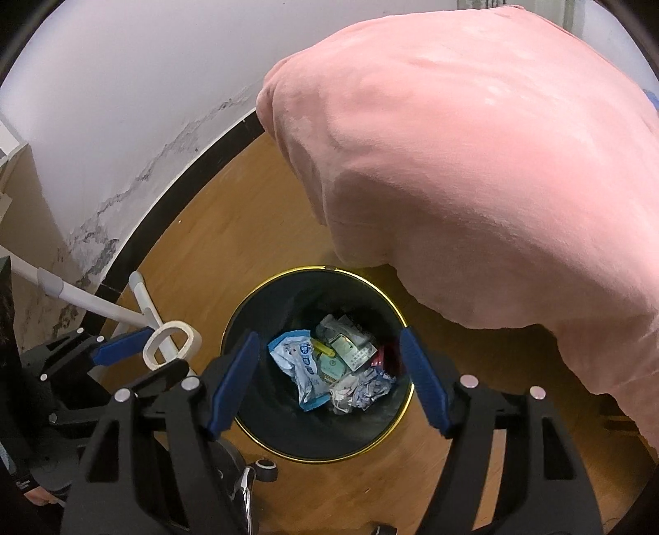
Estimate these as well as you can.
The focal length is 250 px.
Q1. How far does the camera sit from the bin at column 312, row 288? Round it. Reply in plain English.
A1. The bin at column 312, row 288 is at a depth of 36 cm.

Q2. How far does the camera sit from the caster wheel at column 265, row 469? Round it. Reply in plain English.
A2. The caster wheel at column 265, row 469 is at a depth of 40 cm.

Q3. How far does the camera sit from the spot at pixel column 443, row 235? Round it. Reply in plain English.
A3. The spot at pixel column 443, row 235 is at a depth of 18 cm.

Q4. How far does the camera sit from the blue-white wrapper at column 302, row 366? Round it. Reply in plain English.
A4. The blue-white wrapper at column 302, row 366 is at a depth of 42 cm.

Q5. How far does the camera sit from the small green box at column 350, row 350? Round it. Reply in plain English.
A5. The small green box at column 350, row 350 is at a depth of 43 cm.

